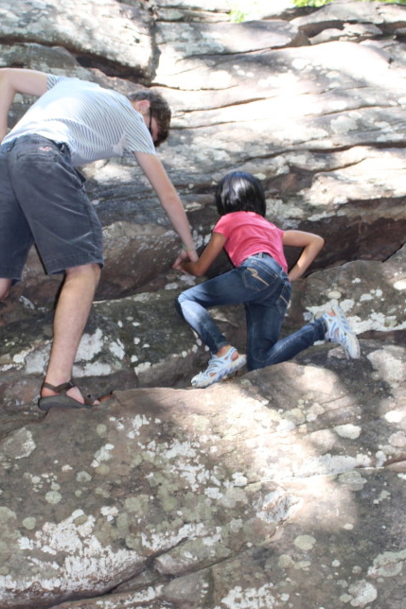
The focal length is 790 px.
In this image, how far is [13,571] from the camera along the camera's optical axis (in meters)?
3.99

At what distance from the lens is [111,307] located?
5485 mm

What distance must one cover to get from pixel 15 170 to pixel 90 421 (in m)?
1.51

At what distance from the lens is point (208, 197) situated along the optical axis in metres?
6.25

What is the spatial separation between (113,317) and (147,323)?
240mm

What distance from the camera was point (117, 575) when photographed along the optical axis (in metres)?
4.08

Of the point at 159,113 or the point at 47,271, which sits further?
the point at 159,113

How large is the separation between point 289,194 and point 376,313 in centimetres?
130

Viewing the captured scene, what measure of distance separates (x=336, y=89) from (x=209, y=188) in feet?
6.62

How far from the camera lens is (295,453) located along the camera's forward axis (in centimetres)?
455

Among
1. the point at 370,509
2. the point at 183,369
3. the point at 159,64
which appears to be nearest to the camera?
the point at 370,509

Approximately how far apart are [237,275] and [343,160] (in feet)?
6.68

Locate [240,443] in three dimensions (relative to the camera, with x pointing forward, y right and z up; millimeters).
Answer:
(4554, 218, -806)

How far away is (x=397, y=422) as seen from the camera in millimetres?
4787

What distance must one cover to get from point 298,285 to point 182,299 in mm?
1106

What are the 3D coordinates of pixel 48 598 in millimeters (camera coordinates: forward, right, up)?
(3989, -789, -1503)

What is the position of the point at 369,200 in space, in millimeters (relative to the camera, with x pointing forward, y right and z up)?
(6390, 1334, 830)

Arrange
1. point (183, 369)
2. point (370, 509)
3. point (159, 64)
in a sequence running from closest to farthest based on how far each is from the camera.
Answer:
point (370, 509) < point (183, 369) < point (159, 64)

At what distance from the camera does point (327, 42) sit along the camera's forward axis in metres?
8.24

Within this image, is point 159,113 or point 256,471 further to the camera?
point 159,113

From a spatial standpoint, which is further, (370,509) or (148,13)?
(148,13)

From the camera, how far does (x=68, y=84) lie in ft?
16.8

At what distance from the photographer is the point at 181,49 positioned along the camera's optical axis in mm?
7863
